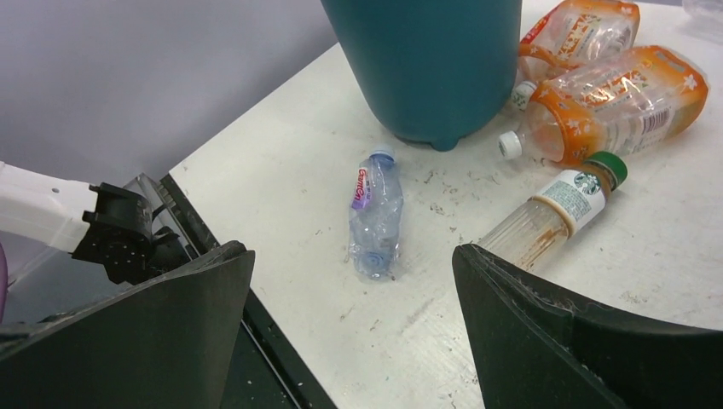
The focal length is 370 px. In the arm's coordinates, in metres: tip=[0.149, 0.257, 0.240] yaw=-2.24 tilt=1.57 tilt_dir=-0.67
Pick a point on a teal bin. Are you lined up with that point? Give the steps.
Teal bin: pixel (430, 48)
Where the gripper would land if it went straight down: (443, 390)
Offset right in the picture ≈ 0.053 m, ignoring height (the point only appears left of the landing spot because of the viewpoint)
Offset up in the picture ≈ 0.276 m
Picture right, in the arm's axes = (cos(yaw), sin(yaw)) = (cos(-2.24), sin(-2.24)) = (-0.620, -0.784)
Picture up, in the arm's axes = (-sin(yaw), cos(yaw)) = (0.784, -0.620)
Move = offset right × picture right + offset up × picture up = 0.053 × (-0.620, -0.784) + 0.276 × (0.784, -0.620) = (0.184, -0.213) m
Goal = tip + move = (0.149, 0.257) + (0.184, -0.213) = (0.333, 0.044) m
Distance to move = √(0.184² + (-0.213)²) = 0.281 m
Lined up (within 0.02 m)? 0.281 ≥ 0.02, so no
